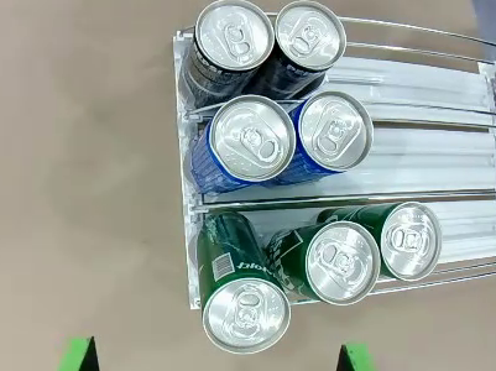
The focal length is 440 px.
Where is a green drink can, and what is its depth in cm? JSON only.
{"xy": [403, 228], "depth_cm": 27.1}
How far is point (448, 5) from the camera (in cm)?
43.4
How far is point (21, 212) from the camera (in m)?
0.37
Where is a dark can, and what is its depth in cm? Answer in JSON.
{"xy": [233, 32], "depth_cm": 26.9}
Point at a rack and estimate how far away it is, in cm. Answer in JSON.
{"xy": [437, 153], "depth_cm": 42.4}
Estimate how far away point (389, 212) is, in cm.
27.1
